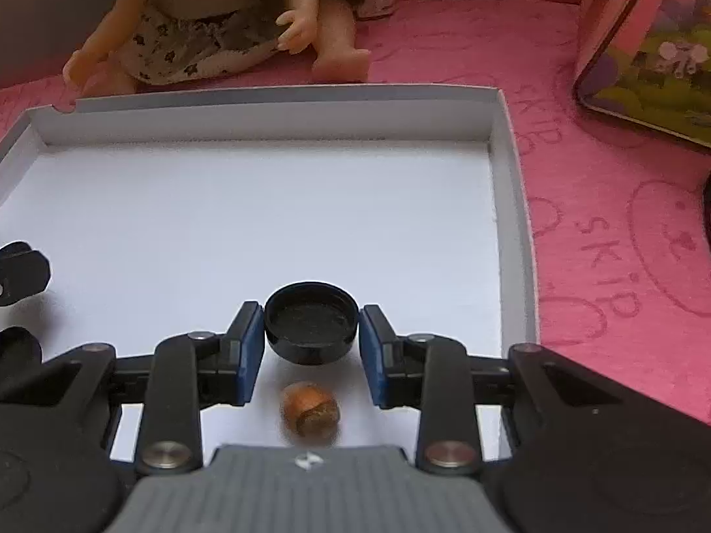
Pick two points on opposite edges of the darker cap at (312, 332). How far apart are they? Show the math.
True size ≈ 2.8 cm
Edges: (312, 282), (312, 365)
Size in the image = 365 - 282 = 83 px
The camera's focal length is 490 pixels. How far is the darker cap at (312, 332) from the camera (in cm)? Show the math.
Distance = focal length × true size / size in the image = 490 × 2.8 / 83 = 16.5 cm
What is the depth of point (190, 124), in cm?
27.4
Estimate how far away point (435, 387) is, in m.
0.077
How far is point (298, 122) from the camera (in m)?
0.257
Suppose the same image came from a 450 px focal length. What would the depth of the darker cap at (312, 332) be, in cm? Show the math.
Distance = focal length × true size / size in the image = 450 × 2.8 / 83 = 15.2 cm
